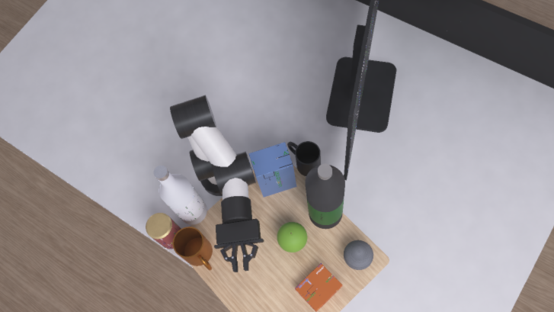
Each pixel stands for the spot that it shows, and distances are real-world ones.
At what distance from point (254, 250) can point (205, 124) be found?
12.03 inches

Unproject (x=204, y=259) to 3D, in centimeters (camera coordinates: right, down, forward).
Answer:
(-17.5, 25.0, 126.9)

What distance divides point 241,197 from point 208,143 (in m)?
0.146

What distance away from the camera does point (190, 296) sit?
6.802ft

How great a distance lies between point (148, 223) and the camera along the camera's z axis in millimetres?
1281

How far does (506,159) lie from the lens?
1391 millimetres

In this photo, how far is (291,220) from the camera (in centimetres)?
137.8

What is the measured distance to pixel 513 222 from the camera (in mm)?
1327

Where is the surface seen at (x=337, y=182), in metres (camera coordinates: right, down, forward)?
(0.128, 0.057, 1.130)

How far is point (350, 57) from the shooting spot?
1538mm

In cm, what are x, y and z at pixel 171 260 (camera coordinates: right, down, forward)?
(-43.1, 42.5, 213.5)

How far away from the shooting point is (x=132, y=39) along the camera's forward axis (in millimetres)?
1644

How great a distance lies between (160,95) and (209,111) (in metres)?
0.419

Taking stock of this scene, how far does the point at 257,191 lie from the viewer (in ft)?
4.648

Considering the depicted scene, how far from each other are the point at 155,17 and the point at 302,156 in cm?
66.8

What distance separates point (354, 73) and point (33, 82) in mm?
983

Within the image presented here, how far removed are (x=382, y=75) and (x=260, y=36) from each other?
1.262ft

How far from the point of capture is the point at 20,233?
2237mm
